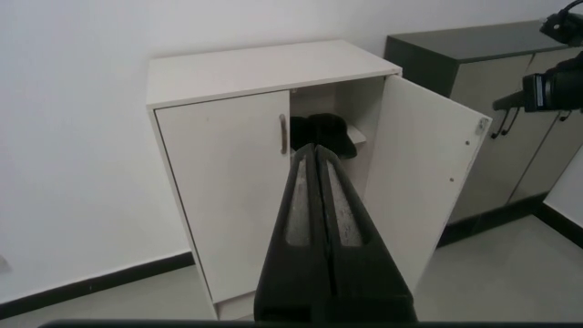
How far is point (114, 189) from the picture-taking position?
756 mm

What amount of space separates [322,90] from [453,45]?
0.318 metres

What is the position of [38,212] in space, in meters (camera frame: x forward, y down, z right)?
(0.724, 0.113, -0.605)

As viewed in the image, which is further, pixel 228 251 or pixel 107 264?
pixel 107 264

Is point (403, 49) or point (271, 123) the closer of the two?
point (271, 123)

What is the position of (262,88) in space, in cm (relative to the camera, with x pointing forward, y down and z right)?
(46.7, -12.0, -4.3)

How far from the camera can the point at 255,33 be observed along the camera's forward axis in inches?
26.08

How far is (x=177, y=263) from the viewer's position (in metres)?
0.965

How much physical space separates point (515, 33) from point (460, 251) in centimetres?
69.8

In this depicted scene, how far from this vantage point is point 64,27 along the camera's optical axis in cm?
54.9

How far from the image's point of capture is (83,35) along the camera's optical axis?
0.565 metres

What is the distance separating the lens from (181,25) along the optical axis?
607 mm

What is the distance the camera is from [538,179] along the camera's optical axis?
1023 millimetres

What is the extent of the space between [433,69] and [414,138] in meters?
0.203

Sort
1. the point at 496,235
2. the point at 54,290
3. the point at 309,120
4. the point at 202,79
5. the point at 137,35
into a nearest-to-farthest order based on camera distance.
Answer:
1. the point at 202,79
2. the point at 137,35
3. the point at 309,120
4. the point at 54,290
5. the point at 496,235

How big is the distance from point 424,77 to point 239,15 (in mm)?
434

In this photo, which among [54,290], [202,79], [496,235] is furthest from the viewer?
[496,235]

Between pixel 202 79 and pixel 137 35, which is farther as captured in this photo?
pixel 137 35

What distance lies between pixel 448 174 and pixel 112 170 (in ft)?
2.393

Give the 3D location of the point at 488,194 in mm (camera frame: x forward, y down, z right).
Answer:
(943, 89, 623)

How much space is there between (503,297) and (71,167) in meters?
1.253

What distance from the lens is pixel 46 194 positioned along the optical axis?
27.78 inches

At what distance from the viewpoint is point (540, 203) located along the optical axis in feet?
3.808
